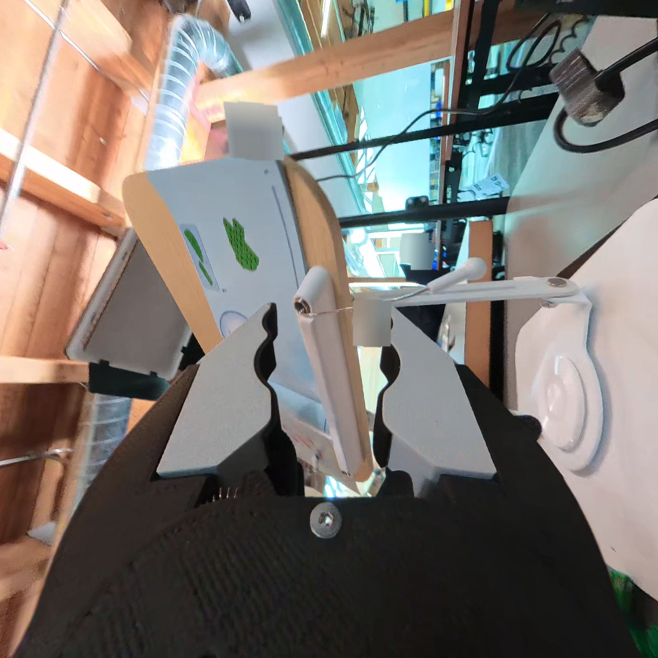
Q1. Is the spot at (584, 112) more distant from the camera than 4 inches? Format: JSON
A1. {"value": true}

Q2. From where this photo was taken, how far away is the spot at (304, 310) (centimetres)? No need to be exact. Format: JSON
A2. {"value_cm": 16}

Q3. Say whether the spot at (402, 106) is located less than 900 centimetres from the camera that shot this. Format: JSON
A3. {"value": true}

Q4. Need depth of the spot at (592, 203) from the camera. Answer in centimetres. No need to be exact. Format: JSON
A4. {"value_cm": 18}

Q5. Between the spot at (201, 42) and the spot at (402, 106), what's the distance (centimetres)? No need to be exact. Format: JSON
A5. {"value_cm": 270}

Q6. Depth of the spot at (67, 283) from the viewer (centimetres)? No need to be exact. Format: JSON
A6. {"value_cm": 214}

